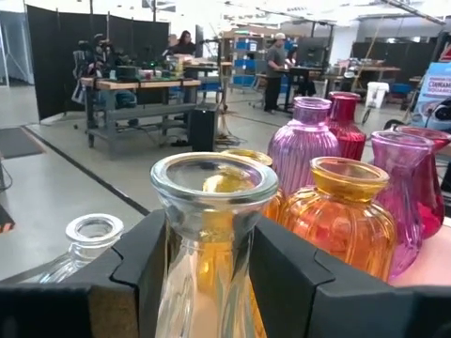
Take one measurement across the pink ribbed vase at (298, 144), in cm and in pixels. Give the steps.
True span ≈ 5.5 cm
Edge pixels: (268, 150), (336, 138)
Span in pixels = sqrt((336 - 268)^2 + (150 - 138)^2) = 69 px
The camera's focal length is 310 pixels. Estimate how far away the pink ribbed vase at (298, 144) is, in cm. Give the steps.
Depth = focal length * true span / span in pixels = 310 * 5.5 / 69 = 24.7 cm
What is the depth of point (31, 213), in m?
2.23
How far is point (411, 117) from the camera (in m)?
1.42
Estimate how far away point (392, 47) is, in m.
4.94
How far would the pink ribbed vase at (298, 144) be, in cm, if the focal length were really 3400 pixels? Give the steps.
Depth = focal length * true span / span in pixels = 3400 * 5.5 / 69 = 271.0 cm
